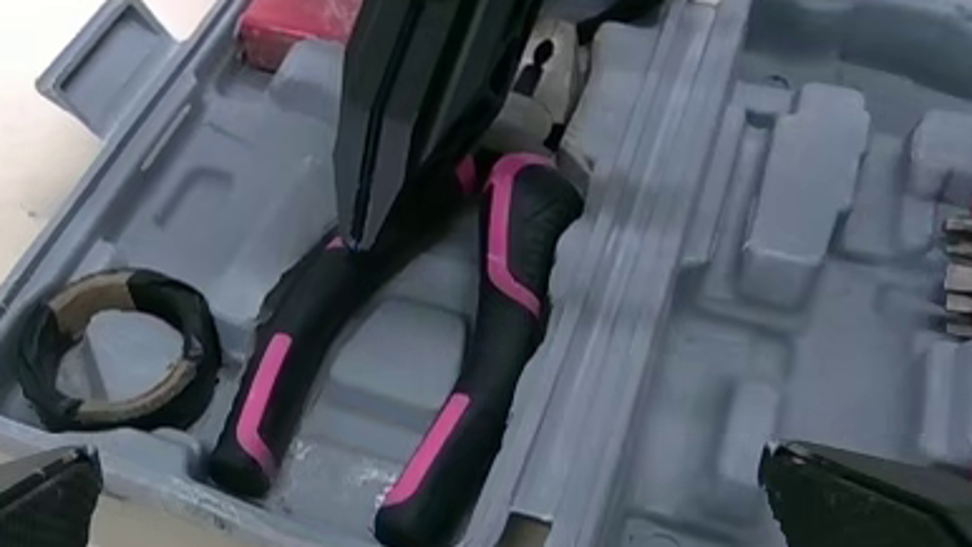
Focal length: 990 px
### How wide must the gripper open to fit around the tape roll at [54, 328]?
4.4 cm

